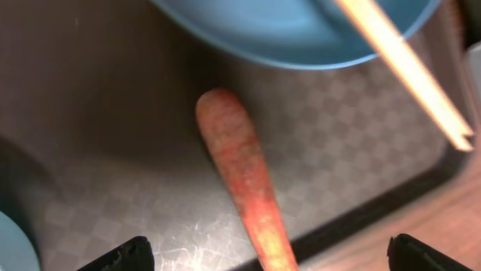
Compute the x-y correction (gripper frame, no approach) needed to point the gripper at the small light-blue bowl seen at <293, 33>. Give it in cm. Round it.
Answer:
Right: 2cm, then up: 6cm.
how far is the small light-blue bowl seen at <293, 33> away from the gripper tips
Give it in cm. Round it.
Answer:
14cm.
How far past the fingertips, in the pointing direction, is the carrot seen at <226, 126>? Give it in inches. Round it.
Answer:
3in.
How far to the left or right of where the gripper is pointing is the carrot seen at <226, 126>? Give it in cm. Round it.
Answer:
Left: 2cm.
